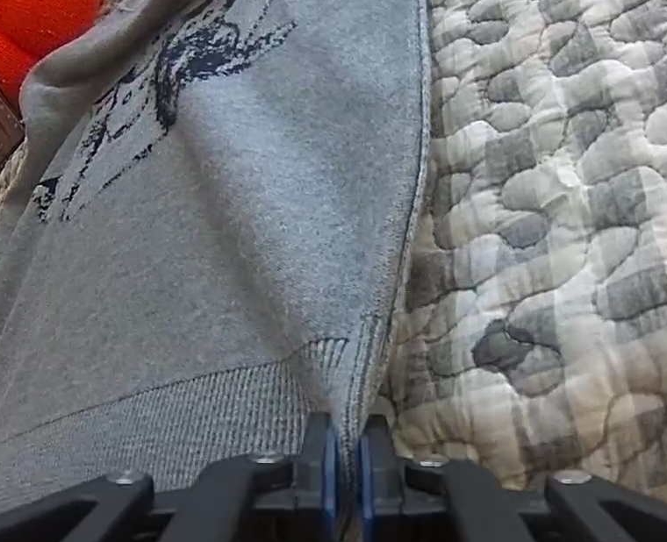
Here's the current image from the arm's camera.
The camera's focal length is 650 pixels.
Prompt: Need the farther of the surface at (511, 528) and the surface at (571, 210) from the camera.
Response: the surface at (571, 210)

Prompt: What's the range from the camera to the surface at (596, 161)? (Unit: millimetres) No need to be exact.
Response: about 175 mm

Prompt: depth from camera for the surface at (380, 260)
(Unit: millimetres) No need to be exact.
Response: about 182 mm

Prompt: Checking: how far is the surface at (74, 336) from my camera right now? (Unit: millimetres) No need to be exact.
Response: about 304 mm

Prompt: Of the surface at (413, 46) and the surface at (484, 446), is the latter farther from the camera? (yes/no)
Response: no

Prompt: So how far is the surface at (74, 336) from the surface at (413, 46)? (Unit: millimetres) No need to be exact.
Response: about 208 mm

